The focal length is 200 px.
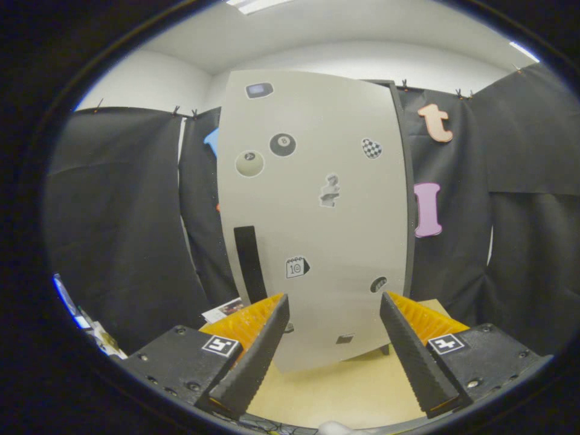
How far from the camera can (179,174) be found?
3.718ft

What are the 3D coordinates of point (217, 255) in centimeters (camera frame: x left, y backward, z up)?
(43.1, -106.6, -24.9)

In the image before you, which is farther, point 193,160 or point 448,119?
point 193,160

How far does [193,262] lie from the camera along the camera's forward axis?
3.772ft

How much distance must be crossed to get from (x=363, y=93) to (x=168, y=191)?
3.860 feet

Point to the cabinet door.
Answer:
(313, 217)

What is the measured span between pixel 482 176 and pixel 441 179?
32.5 centimetres

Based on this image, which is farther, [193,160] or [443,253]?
[193,160]

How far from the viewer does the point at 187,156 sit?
1132 millimetres

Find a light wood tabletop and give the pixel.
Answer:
[328, 393]

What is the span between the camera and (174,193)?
1.076m

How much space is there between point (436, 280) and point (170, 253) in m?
1.609

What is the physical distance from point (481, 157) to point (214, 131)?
1713mm

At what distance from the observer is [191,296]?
1.033m

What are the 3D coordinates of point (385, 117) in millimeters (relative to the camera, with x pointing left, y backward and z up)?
(-195, -335, 257)

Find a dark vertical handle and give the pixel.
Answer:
(250, 266)

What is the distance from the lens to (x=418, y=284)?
0.902 metres

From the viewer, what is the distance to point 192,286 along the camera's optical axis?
1.061m

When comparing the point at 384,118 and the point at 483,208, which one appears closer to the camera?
the point at 384,118

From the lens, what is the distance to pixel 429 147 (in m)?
0.801
